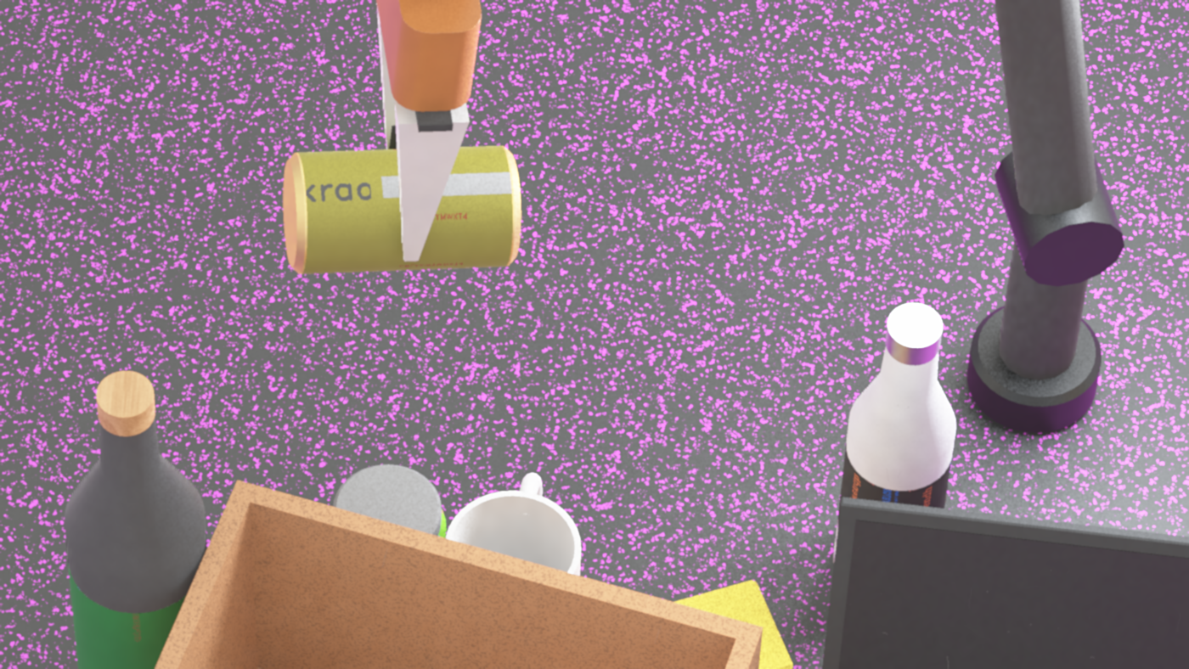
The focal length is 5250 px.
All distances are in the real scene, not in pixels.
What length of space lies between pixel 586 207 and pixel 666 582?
27.7cm

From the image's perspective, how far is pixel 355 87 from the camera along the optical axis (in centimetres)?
325.5

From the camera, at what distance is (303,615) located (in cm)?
293.9

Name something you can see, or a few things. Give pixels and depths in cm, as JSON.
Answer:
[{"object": "can", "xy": [365, 212], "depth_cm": 282.3}]

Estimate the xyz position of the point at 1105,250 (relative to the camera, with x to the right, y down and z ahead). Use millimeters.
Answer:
(290, -48, 2984)

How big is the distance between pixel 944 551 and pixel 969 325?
342mm

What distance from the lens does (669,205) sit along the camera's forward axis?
3207 mm

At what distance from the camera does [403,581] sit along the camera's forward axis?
2878 millimetres

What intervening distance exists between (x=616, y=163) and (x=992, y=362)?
0.282 meters

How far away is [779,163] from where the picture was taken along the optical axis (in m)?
3.228

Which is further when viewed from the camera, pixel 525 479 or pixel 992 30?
pixel 992 30

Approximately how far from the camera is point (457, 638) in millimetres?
2908

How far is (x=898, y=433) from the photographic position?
2916mm

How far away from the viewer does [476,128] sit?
3238mm

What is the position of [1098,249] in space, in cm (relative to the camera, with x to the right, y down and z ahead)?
(28.6, -4.8, 298.1)

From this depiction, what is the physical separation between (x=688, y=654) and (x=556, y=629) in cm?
7.6

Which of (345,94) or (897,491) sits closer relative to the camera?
(897,491)
